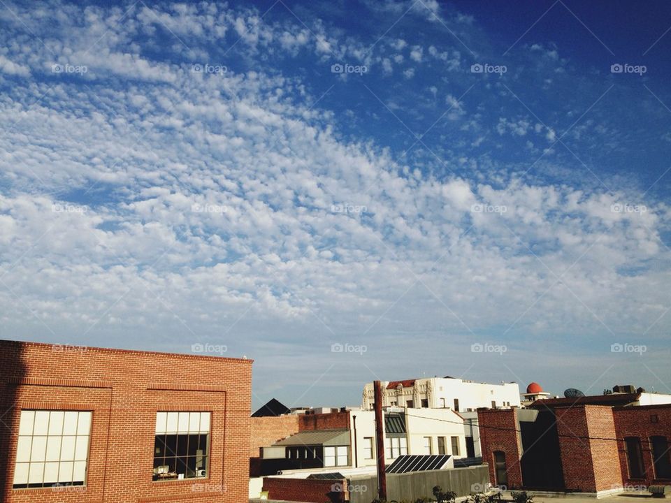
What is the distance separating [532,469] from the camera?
131 ft

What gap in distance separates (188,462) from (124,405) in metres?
3.82

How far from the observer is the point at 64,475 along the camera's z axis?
62.6ft

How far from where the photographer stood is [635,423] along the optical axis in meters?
38.9

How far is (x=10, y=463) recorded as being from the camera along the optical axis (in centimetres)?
1795

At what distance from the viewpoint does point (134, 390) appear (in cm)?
2108

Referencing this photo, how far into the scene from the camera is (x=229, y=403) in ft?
78.5

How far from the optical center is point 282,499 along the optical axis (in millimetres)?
30562

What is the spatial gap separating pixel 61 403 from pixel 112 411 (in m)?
1.88

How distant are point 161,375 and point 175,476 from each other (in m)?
4.10

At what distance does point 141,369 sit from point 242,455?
20.0 ft

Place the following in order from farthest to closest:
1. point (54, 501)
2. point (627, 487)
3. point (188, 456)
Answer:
point (627, 487) → point (188, 456) → point (54, 501)

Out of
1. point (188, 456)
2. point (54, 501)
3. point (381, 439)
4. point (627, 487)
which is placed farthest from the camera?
point (627, 487)

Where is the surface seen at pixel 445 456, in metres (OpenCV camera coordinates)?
(7.26, 13.52, 35.66)

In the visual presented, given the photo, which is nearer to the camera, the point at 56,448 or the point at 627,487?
the point at 56,448

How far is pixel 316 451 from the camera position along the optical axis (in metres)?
42.5

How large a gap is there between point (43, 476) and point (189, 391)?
19.7ft

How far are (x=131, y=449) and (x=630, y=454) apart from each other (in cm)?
3507

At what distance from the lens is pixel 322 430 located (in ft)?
151

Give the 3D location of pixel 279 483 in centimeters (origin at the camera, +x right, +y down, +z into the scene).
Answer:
(-322, 1326, 3095)

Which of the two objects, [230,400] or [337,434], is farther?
[337,434]

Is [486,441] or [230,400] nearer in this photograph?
[230,400]

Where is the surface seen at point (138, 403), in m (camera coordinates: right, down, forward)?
(-7.71, 5.93, 21.11)
